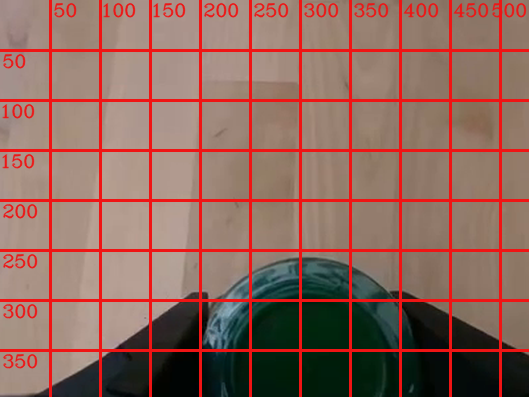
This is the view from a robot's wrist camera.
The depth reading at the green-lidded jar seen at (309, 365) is 81 mm.
